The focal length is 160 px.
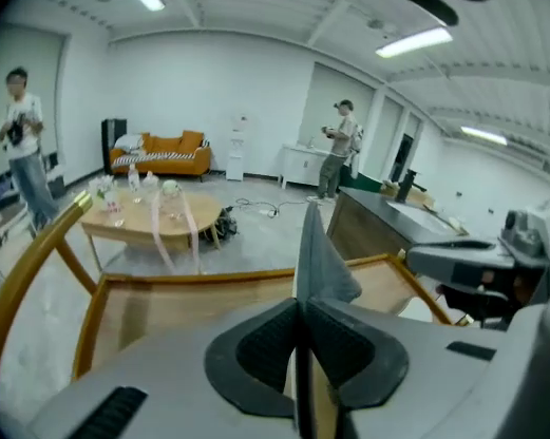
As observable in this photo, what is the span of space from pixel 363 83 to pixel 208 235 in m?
3.967

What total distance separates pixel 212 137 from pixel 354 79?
302.2 cm

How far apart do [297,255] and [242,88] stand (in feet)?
9.284

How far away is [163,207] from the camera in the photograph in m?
0.746

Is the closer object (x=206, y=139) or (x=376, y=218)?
(x=376, y=218)

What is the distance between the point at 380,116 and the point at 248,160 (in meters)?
3.132

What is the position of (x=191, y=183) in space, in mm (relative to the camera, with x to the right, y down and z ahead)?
(-1311, -565, 2385)

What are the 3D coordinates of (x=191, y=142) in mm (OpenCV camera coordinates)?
(-1453, -1298, 2499)

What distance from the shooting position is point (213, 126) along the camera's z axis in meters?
2.554

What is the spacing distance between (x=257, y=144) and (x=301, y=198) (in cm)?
132.8

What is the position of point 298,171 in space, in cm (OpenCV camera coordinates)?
(39.9, -85.5, 273.9)

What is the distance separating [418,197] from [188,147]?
14.588 feet

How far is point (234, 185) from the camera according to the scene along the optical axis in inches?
101.81

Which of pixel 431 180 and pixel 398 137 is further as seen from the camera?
pixel 431 180

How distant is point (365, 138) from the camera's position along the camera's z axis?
2951 mm

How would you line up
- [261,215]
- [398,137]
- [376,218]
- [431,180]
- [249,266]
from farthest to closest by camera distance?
[431,180], [398,137], [261,215], [249,266], [376,218]

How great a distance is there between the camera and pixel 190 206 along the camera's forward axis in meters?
0.892

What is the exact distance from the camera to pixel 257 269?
1149mm

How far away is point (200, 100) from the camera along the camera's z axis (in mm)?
2297

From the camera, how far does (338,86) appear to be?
245.6 cm

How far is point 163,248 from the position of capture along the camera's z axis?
2.254 ft

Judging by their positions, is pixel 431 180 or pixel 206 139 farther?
pixel 431 180

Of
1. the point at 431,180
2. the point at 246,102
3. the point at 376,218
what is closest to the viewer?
the point at 376,218
